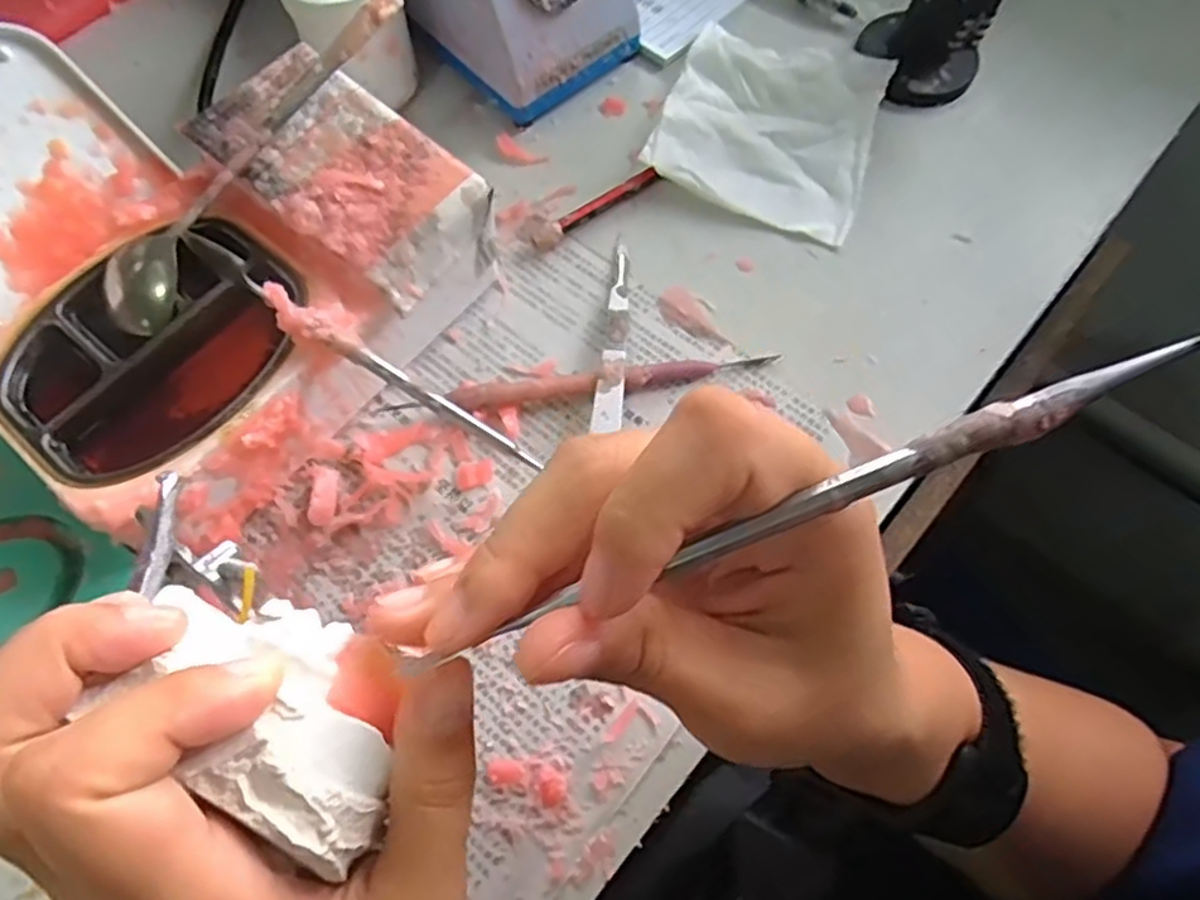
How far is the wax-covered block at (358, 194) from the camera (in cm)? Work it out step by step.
Opposite edges: (246, 80), (482, 293)
Actual size across the view ≈ 13.9 cm
Apparent size = √((482 − 246)² + (293 − 80)²) = 318 px
Focal length ≈ 760 px
Depth = focal length × actual size / apparent size = 760 × 13.9 / 318 = 33.2 cm
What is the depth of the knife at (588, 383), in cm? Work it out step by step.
Opposite edges: (384, 406), (765, 365)
Actual size across the view ≈ 16.4 cm
Apparent size = √((765 − 384)² + (406 − 365)²) = 383 px
Depth = focal length × actual size / apparent size = 760 × 16.4 / 383 = 32.5 cm
